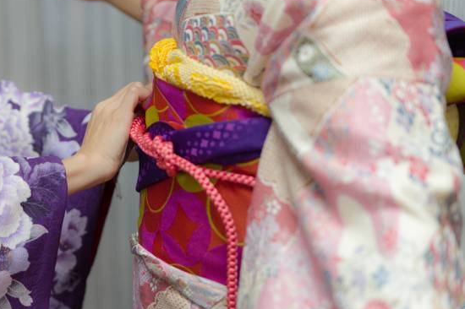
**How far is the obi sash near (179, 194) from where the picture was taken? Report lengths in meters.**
1.678

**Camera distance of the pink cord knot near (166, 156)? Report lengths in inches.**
65.6

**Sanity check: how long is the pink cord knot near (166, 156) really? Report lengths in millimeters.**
66

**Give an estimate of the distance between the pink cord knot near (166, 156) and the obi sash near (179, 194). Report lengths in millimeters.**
64

